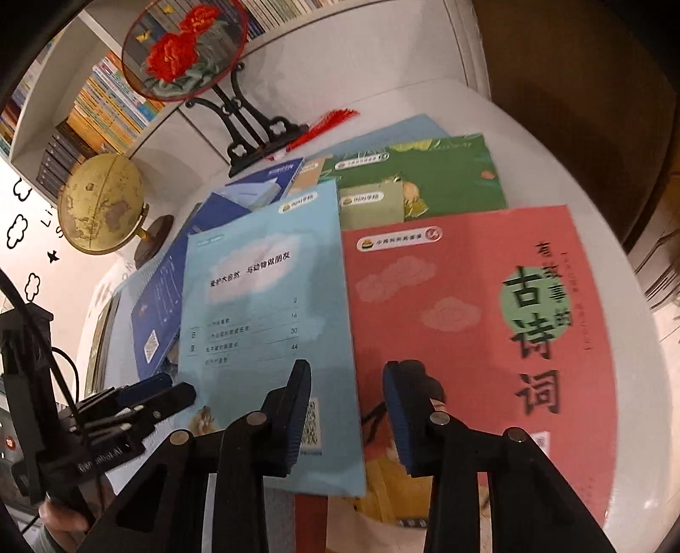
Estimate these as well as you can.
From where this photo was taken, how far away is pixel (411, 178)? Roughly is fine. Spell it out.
one hundred ninety-nine millimetres

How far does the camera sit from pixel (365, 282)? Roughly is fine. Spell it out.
one hundred sixty-nine millimetres

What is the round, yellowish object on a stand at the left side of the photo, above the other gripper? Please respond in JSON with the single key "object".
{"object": "globe"}

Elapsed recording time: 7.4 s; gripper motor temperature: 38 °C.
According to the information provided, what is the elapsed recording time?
7.4 seconds

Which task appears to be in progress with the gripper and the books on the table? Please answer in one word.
Organizing

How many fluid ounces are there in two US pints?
32 US fluid ounces

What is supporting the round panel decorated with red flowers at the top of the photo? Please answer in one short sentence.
The round panel is on an ornate black stand.

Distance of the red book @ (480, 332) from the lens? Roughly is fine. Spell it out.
one hundred thirty millimetres

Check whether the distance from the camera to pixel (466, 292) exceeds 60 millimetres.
yes

